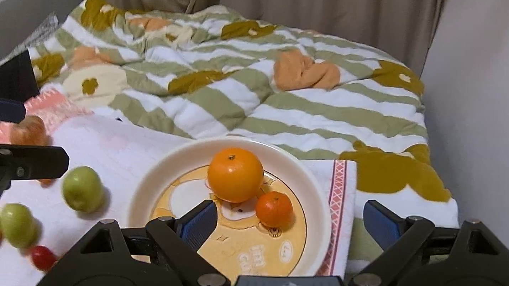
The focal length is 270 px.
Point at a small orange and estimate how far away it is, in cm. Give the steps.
Pixel: (236, 173)
Opposite edges: (208, 167), (261, 183)
Span in the image = sqrt((261 - 208)^2 + (183 - 167)^2) = 55 px
Real span ≈ 5.6 cm
Depth = focal length * real span / span in the image = 270 * 5.6 / 55 = 27.5 cm
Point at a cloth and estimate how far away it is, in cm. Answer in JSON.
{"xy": [119, 151], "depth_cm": 31.2}
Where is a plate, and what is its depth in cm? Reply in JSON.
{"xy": [240, 247], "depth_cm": 23.9}
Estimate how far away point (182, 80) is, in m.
0.739
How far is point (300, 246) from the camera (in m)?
0.244
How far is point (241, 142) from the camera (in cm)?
30.4
